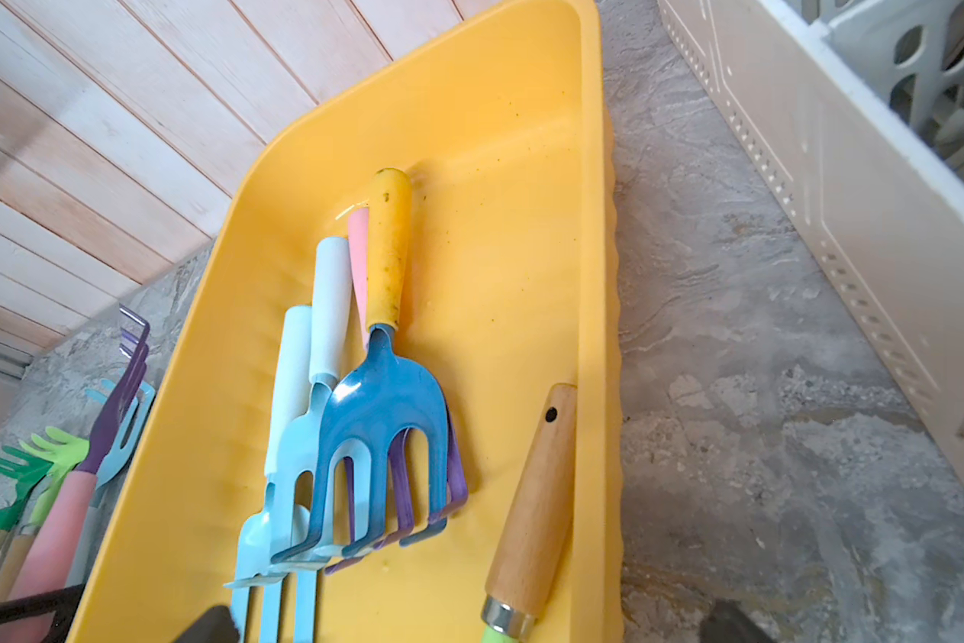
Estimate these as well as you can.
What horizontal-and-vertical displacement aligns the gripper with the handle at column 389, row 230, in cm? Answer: 5.2 cm to the left / 1.0 cm up
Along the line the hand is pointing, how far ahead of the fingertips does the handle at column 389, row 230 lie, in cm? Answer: ~23.0 cm
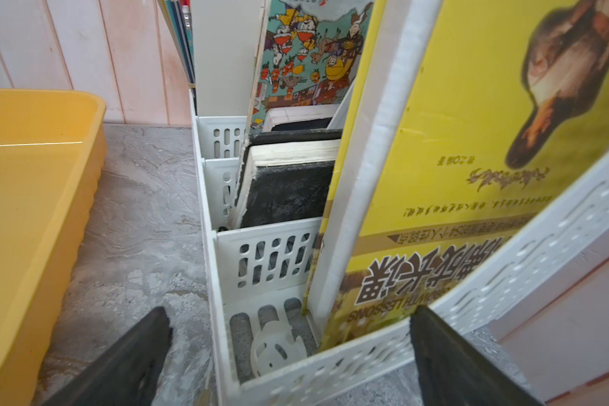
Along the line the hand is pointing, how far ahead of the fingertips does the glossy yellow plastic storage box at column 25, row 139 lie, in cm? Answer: ~24.0 cm
